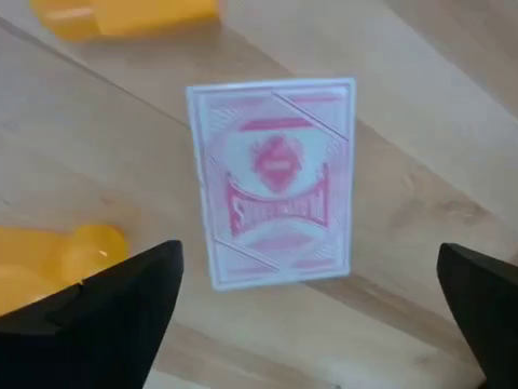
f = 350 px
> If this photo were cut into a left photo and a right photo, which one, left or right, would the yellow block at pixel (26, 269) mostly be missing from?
Right.
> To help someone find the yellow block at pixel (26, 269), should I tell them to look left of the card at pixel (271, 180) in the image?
Yes.
